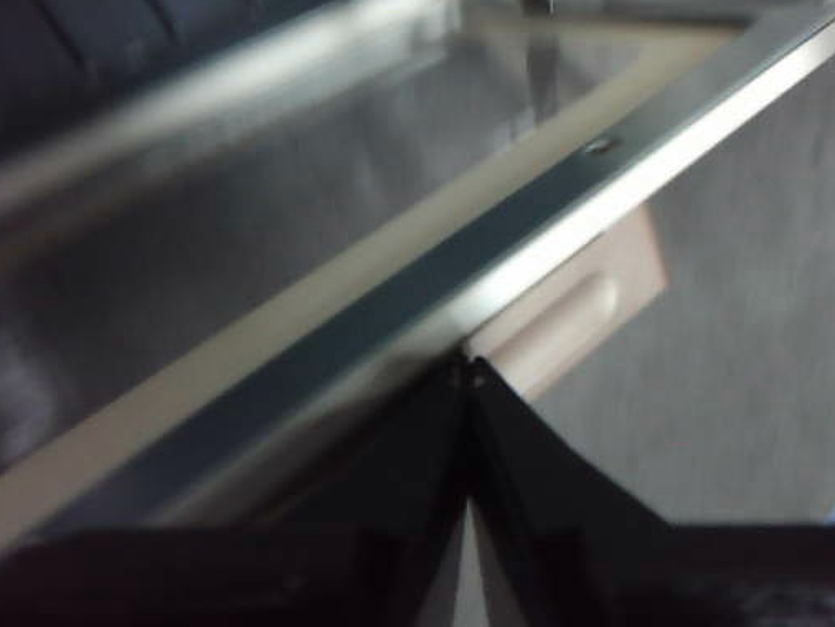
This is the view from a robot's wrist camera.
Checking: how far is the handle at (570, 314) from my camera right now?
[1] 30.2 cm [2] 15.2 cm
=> 2
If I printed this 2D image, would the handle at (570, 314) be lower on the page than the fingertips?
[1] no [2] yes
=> 1
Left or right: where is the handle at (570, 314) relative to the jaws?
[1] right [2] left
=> 1
